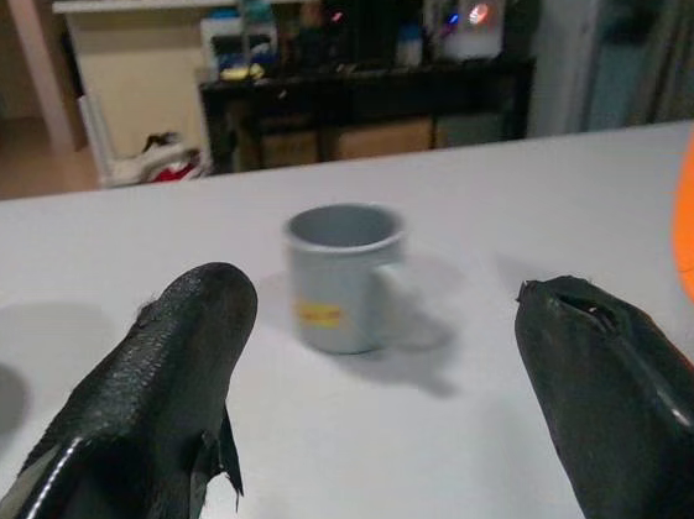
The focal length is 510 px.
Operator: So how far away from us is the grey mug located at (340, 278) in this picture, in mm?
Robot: The grey mug located at (340, 278) has a depth from the camera of 312 mm.
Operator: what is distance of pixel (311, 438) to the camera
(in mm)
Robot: The depth at pixel (311, 438) is 272 mm.
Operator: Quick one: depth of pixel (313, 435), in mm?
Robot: The distance from the camera to pixel (313, 435) comes out to 274 mm.
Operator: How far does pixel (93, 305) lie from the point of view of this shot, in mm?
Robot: From the viewpoint of this photo, pixel (93, 305) is 406 mm away.
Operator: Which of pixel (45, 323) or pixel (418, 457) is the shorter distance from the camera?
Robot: Between pixel (45, 323) and pixel (418, 457), the one closer to the camera is pixel (418, 457).
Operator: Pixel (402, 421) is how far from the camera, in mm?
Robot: The depth of pixel (402, 421) is 281 mm.
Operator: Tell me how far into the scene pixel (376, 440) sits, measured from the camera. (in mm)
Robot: The z-distance from the camera to pixel (376, 440) is 269 mm.
